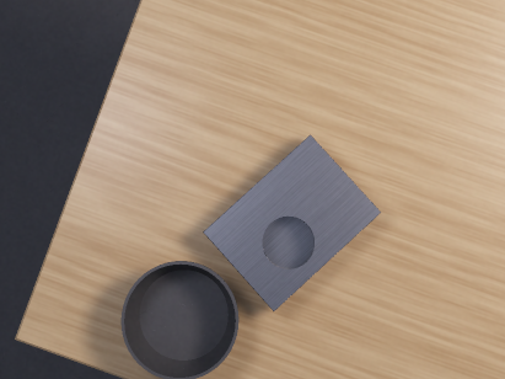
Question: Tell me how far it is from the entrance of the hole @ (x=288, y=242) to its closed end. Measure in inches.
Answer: 0.8

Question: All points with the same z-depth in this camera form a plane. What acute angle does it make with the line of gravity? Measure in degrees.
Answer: 89

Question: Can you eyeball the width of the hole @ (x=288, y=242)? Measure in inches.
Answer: 1.8

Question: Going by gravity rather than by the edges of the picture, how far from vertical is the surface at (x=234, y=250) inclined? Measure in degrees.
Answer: 90

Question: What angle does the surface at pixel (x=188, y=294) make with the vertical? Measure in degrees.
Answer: 90

